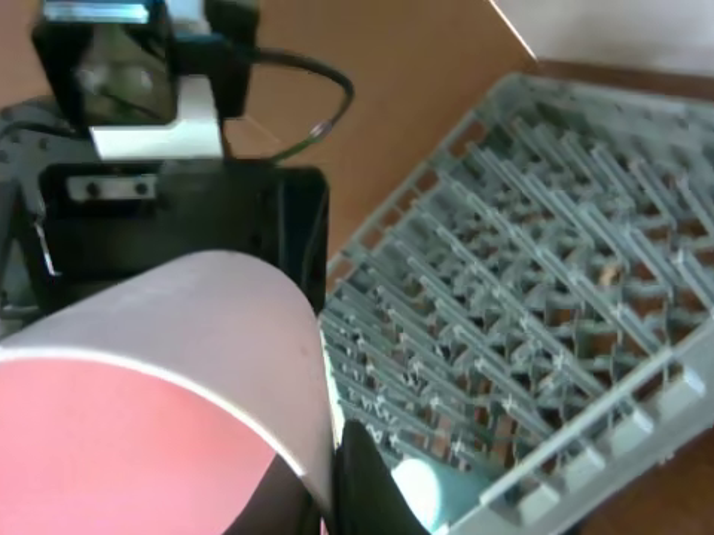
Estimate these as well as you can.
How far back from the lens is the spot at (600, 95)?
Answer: 0.504 meters
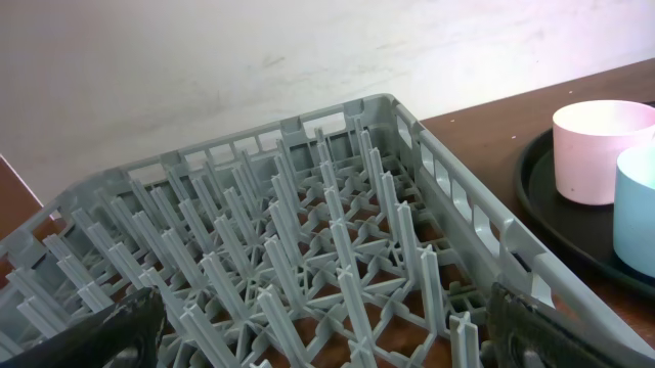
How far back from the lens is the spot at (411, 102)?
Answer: 0.603 meters
